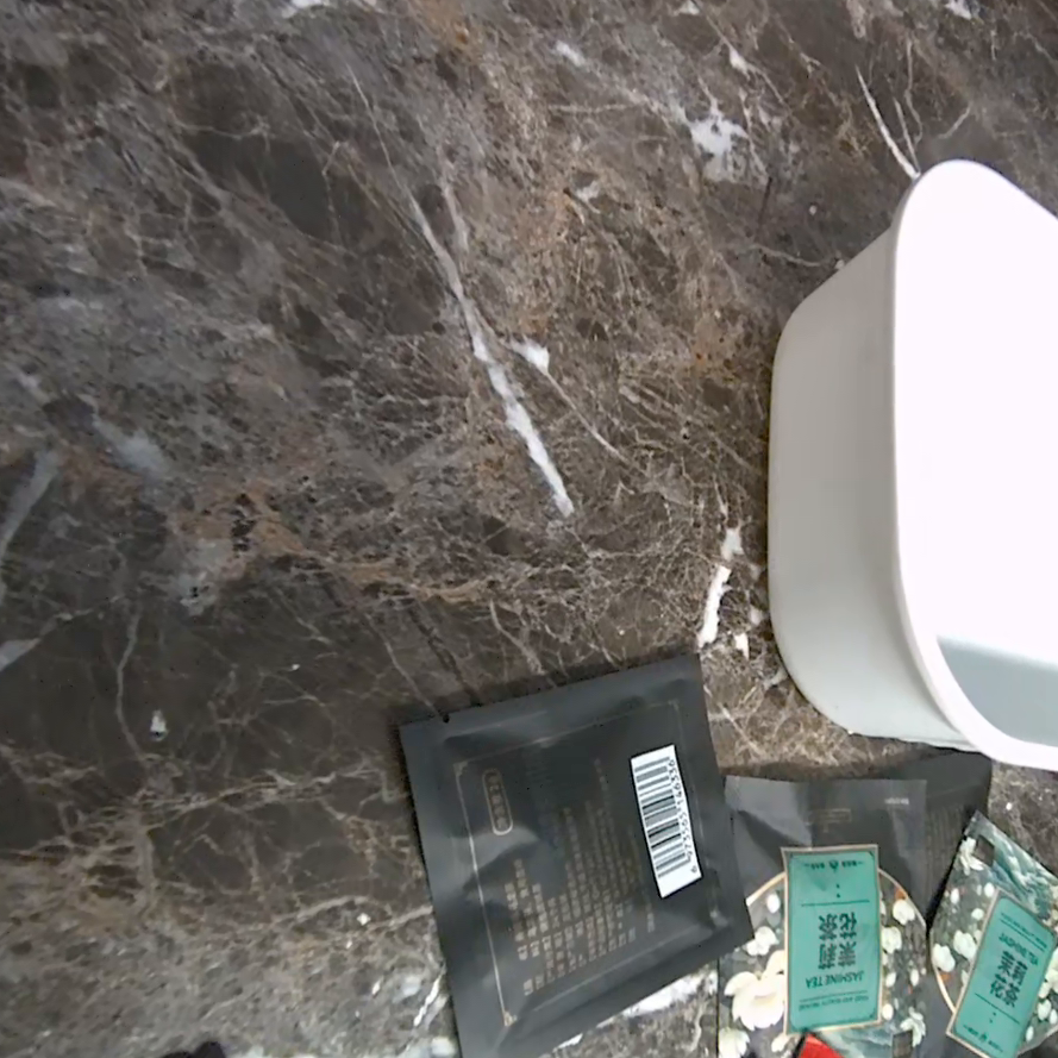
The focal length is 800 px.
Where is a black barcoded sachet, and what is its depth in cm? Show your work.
Position in the image: (575, 862)
Opposite edges: (541, 693), (614, 1015)
Apparent size = sqrt((614 - 541)**2 + (1015 - 693)**2) = 330 px
Physical size ~ 7.9 cm
Depth = focal length * physical size / apparent size = 800 * 7.9 / 330 = 19.2 cm
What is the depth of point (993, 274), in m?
0.282
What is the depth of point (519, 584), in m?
0.205
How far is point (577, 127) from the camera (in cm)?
23.5
